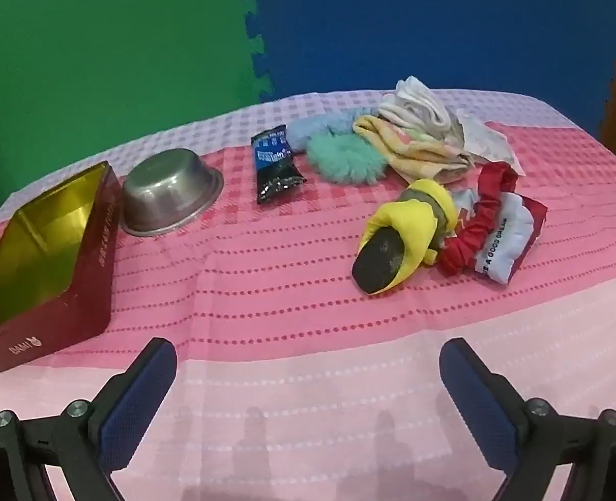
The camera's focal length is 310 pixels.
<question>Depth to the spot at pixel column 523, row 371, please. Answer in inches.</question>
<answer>Its depth is about 5.8 inches.</answer>
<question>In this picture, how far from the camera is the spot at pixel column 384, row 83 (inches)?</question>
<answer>Depth: 19.1 inches.</answer>
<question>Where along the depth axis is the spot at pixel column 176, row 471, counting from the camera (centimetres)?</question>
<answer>13.7 centimetres.</answer>
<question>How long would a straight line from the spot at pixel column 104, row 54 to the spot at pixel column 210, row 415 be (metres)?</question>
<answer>The distance is about 0.548 metres.</answer>
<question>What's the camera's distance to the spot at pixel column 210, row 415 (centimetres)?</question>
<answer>About 16.3 centimetres from the camera.</answer>
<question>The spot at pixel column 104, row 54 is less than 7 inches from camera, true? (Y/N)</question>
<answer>N.</answer>
